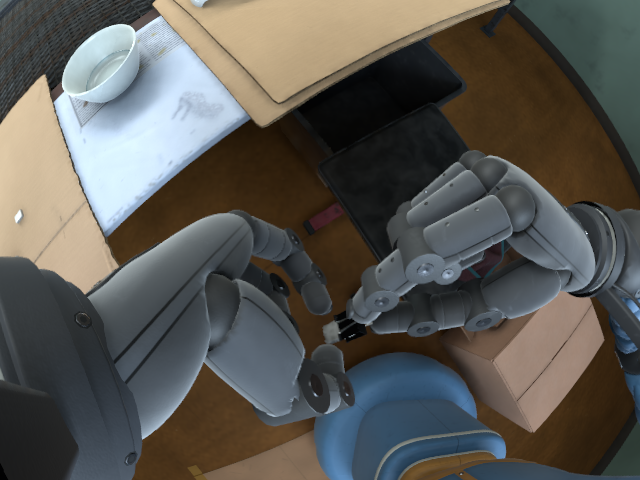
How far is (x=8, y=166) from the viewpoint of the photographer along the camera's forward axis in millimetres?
259

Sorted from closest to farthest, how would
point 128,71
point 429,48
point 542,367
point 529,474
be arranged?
1. point 128,71
2. point 529,474
3. point 542,367
4. point 429,48

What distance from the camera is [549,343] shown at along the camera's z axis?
672 millimetres

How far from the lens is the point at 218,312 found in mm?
79

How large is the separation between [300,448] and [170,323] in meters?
1.143

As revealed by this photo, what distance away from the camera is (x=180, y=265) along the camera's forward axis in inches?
3.01

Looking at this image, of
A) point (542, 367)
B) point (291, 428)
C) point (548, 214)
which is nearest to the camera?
point (548, 214)

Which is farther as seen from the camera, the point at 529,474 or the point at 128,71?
the point at 529,474

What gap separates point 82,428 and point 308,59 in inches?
13.66

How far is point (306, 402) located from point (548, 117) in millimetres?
1773

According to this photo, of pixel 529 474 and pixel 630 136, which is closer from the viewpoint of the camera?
pixel 529 474

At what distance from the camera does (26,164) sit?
0.262m

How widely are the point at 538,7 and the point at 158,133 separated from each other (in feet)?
6.903

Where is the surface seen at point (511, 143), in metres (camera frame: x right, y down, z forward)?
(0.874, -0.441, 1.129)

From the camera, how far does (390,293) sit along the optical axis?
0.125 m

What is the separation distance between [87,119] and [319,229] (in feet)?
2.669

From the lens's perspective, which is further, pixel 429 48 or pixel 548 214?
pixel 429 48

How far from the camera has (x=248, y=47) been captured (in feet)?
0.947

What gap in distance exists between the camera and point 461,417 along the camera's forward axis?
25.06 inches

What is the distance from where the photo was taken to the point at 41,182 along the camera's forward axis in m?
0.261

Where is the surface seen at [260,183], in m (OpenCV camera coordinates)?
(-0.211, -0.200, 1.037)

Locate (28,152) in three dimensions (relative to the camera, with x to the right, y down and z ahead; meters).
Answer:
(-0.406, -0.122, 0.264)

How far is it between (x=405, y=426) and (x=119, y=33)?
91.6 centimetres
